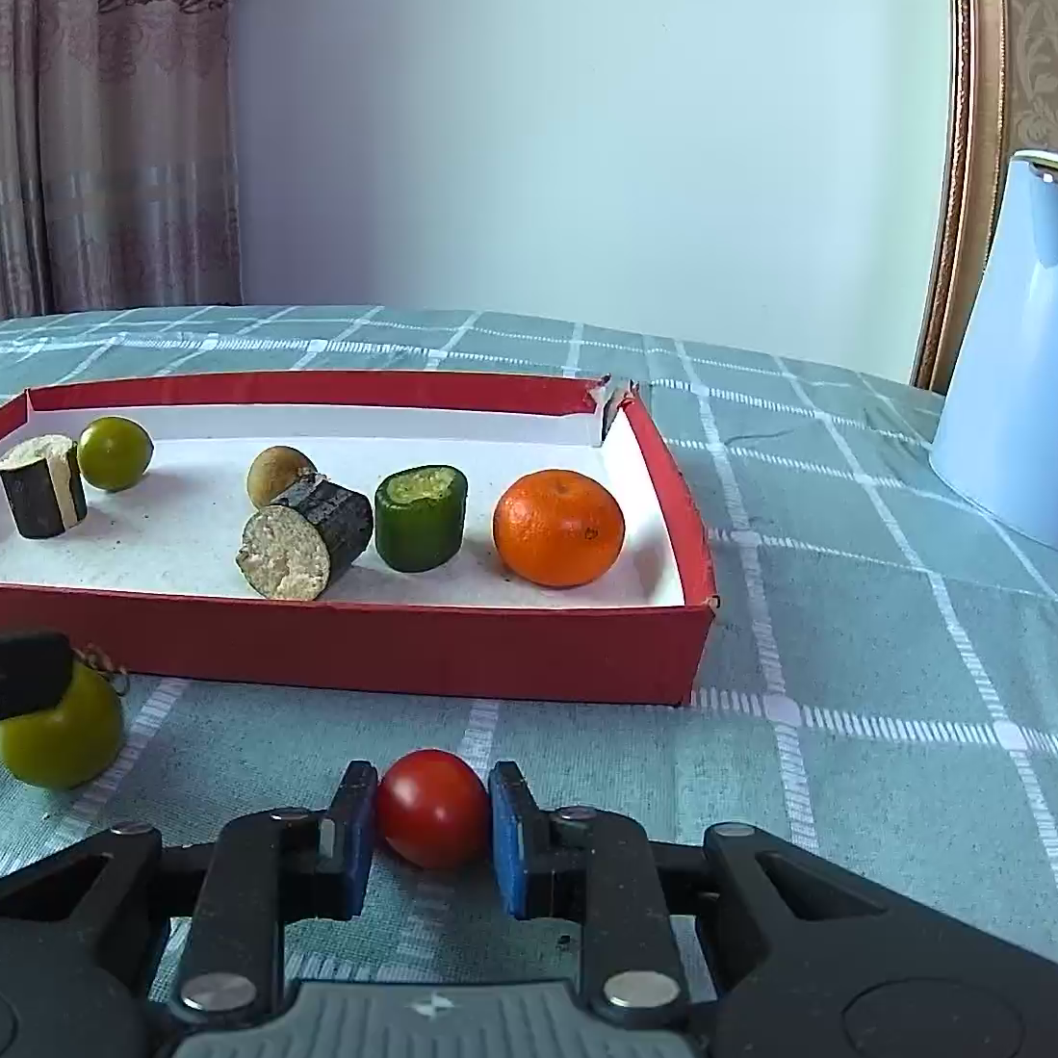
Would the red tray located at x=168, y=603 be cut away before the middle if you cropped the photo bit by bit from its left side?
yes
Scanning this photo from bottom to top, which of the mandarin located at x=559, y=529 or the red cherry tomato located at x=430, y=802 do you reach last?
the mandarin
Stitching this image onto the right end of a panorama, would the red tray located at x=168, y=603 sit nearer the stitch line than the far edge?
yes
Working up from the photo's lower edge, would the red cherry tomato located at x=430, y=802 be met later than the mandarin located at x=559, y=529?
no
